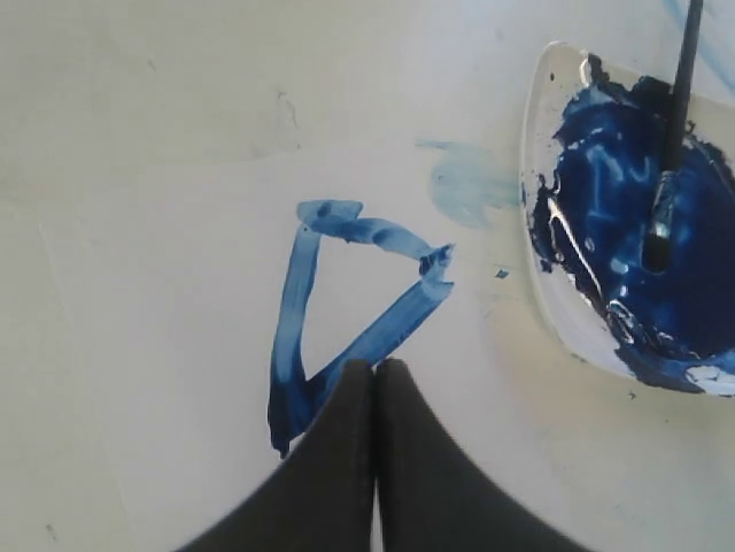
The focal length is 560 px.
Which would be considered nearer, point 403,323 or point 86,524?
point 86,524

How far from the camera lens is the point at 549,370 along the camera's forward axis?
329mm

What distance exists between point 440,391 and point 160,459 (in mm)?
140

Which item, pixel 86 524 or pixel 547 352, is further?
pixel 547 352

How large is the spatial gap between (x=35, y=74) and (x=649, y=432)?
39.8 centimetres

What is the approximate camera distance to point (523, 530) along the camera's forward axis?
6.2 centimetres

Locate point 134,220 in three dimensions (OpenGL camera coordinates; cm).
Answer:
(-11.8, 1.5, -29.0)

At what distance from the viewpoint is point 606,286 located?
36.1cm

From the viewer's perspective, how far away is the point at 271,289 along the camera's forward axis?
286 mm

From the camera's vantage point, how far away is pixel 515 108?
0.391 meters

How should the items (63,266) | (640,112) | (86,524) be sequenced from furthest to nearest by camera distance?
(640,112), (63,266), (86,524)

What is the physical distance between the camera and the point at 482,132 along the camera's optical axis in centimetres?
37.1

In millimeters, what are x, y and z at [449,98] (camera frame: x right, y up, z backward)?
(55, 100, -374)

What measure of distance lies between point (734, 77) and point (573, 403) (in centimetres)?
37.5

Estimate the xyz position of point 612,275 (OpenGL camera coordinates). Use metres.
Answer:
(0.158, -0.016, -0.365)

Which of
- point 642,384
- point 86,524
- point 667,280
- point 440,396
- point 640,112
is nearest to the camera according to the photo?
point 86,524

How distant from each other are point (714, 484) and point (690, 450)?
24mm

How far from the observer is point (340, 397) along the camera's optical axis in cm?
9.7

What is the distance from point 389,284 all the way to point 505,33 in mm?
230

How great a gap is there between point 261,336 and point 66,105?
160 mm

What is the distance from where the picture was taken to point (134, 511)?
0.801 feet

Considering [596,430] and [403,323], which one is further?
[596,430]

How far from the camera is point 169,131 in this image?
0.315 metres
